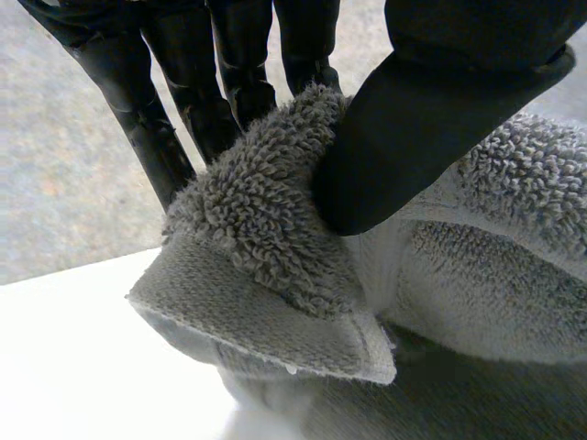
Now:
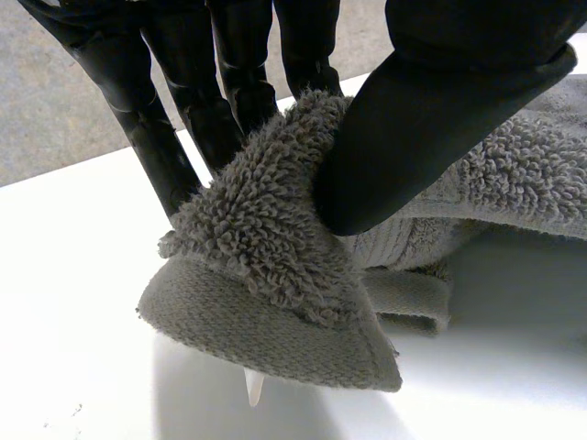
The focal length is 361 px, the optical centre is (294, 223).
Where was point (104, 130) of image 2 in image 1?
[106, 239]
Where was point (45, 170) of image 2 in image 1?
[41, 273]
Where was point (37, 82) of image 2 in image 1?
[52, 192]
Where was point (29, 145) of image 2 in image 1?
[31, 249]
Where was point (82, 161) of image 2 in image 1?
[79, 267]
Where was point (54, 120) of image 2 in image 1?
[60, 226]
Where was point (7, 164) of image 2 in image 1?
[4, 266]
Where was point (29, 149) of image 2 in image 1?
[30, 253]
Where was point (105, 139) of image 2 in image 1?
[107, 248]
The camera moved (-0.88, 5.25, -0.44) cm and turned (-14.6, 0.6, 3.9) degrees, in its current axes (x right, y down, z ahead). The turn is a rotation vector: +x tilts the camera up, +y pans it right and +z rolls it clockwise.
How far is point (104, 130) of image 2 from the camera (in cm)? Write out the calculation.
In image 1: (106, 239)
Lens distortion: small
Corrected for the turn = (106, 239) rotated by (14.6, -0.6, -3.9) degrees = (96, 159)
Parallax in y = 159 − 130 = 29 px
Pixels from centre = 159 − 223 = -64 px
Depth = (focal length × move down − pixels from centre × move ahead) / parallax = (361 × 5.25 − (-64) × (-0.44)) / 29 = (1895.25 − 28.16) / 29 = 1867.09 / 29 = 64.4 cm
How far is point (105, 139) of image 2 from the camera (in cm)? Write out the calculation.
In image 1: (107, 248)
Lens distortion: small
Corrected for the turn = (107, 248) rotated by (14.6, -0.6, -3.9) degrees = (99, 168)
Parallax in y = 168 − 139 = 29 px
Pixels from centre = 168 − 223 = -55 px
Depth = (focal length × move down − pixels from centre × move ahead) / parallax = (361 × 5.25 − (-55) × (-0.44)) / 29 = (1895.25 − 24.2) / 29 = 1871.05 / 29 = 64.5 cm
